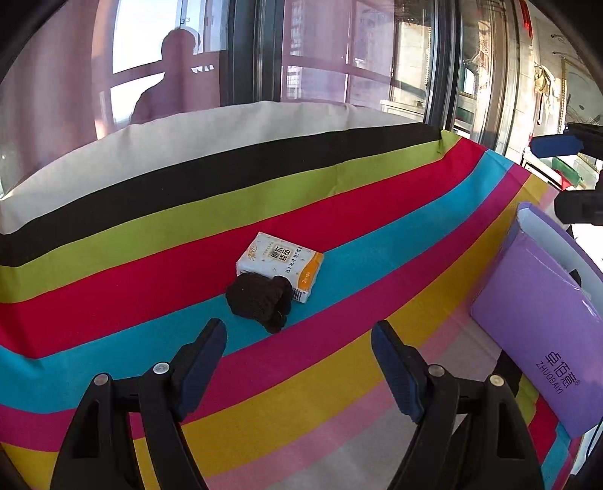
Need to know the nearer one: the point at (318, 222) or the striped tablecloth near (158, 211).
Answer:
the striped tablecloth near (158, 211)
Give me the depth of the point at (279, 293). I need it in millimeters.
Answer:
179 mm
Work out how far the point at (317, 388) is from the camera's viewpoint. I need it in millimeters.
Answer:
158 mm
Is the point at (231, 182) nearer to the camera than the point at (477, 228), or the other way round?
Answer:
the point at (231, 182)
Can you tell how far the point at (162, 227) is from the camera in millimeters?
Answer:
209 mm
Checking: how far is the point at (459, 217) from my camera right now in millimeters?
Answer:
350 mm
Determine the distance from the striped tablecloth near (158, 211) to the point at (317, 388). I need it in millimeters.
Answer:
221 mm
